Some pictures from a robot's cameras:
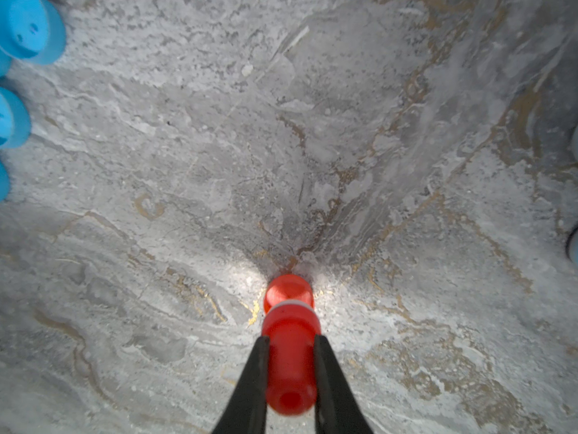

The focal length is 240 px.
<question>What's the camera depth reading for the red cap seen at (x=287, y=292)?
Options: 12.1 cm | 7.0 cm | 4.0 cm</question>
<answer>12.1 cm</answer>
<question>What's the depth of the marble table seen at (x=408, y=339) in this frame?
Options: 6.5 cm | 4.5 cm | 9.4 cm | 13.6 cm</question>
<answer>13.6 cm</answer>
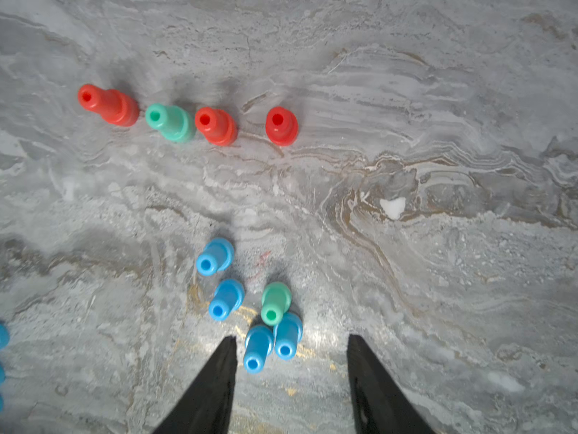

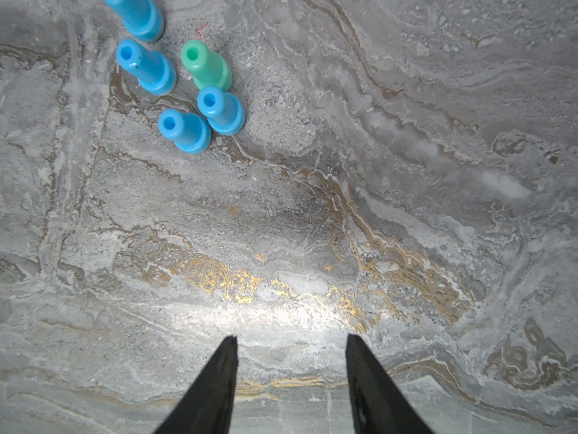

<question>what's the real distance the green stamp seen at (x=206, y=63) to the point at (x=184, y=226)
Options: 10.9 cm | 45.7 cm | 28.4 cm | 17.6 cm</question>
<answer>10.9 cm</answer>
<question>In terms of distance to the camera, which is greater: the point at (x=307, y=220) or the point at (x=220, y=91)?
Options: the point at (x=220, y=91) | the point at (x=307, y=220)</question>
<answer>the point at (x=307, y=220)</answer>
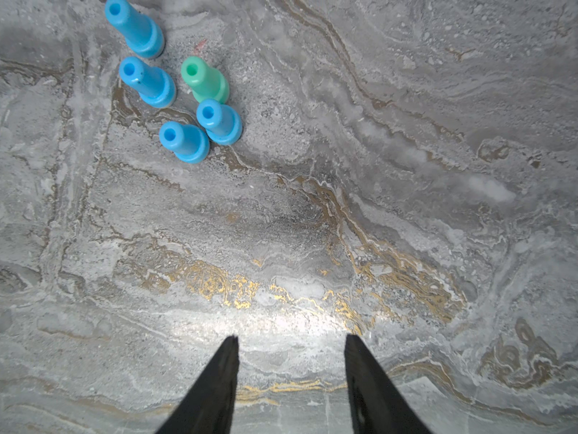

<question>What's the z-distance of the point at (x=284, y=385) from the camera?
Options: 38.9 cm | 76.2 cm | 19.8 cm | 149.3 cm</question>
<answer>19.8 cm</answer>
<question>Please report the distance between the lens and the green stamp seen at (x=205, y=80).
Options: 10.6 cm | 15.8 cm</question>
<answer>15.8 cm</answer>
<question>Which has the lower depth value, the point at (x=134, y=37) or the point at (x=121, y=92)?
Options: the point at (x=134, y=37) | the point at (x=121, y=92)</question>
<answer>the point at (x=134, y=37)</answer>
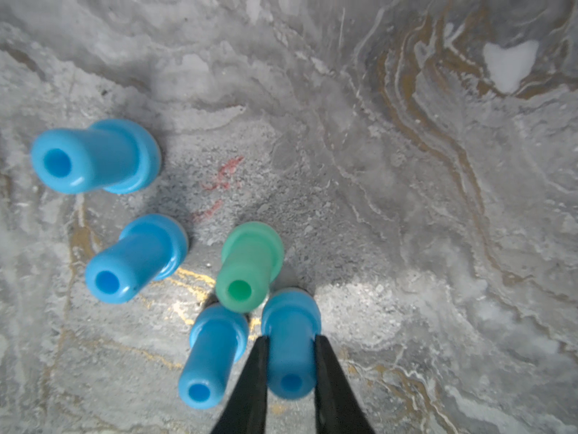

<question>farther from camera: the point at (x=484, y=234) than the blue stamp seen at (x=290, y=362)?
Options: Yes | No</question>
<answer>Yes</answer>
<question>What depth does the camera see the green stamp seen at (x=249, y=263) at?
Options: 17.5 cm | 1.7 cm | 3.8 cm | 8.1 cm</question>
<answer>8.1 cm</answer>
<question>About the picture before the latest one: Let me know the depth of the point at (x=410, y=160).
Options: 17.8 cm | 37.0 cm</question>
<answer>17.8 cm</answer>
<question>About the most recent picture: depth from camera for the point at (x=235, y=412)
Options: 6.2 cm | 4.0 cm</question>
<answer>6.2 cm</answer>
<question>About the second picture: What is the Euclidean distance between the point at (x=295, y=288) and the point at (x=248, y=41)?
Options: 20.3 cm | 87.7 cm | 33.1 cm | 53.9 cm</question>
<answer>20.3 cm</answer>
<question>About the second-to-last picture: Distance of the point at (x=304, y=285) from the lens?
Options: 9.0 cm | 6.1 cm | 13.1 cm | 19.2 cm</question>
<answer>19.2 cm</answer>
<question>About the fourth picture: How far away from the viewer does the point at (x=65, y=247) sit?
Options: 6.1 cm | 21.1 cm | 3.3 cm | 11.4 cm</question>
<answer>21.1 cm</answer>
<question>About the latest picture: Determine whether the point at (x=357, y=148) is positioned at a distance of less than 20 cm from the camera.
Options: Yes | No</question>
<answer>Yes</answer>
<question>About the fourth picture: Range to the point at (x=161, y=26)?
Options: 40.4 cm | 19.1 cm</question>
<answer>19.1 cm</answer>
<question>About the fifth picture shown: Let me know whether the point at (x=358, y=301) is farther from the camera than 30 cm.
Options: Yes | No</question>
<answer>No</answer>
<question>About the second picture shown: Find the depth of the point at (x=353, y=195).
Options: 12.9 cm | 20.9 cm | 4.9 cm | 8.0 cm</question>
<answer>20.9 cm</answer>
